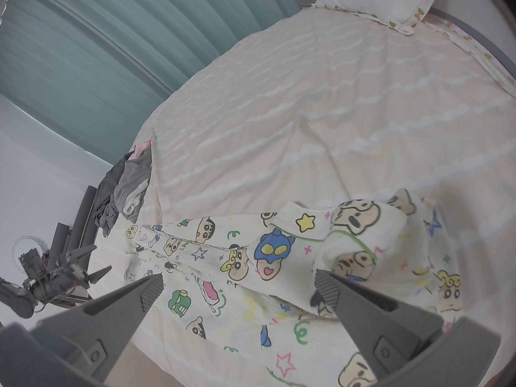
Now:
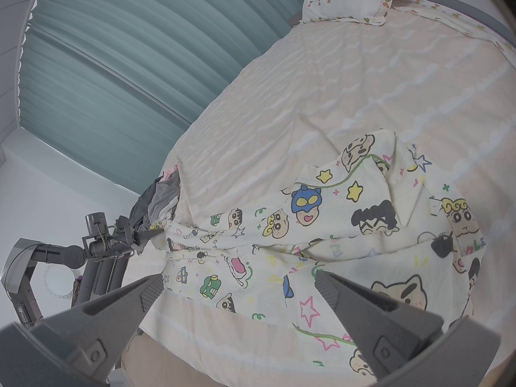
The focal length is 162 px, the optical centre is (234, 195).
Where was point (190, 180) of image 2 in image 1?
[163, 162]
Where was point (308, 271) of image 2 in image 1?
[290, 327]
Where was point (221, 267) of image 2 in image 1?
[191, 285]
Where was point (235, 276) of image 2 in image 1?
[207, 301]
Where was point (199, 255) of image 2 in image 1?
[167, 265]
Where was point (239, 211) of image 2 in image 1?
[212, 224]
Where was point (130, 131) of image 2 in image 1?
[105, 95]
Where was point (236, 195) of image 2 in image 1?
[213, 198]
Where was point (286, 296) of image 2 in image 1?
[263, 344]
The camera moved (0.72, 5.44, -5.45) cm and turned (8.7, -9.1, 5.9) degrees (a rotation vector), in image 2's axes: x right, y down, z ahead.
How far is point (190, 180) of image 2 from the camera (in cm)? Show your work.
Same point in image 1: (163, 162)
Lens distortion: small
With the camera's turn undone = (163, 162) rotated by (-8.7, 9.1, -5.9) degrees = (191, 194)
Disparity in y = 194 - 180 = 14 px
Pixels from centre = 194 - 195 = -1 px
Depth = (focal length * move down - pixels from centre * move ahead) / disparity = (162 * 5.44 - (-1) * (-5.45)) / 14 = (881.28 - 5.45) / 14 = 875.83 / 14 = 62.6 cm
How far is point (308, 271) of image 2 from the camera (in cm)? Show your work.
Same point in image 1: (290, 327)
Lens distortion: too large to triangulate
Depth ~ 14.4 cm
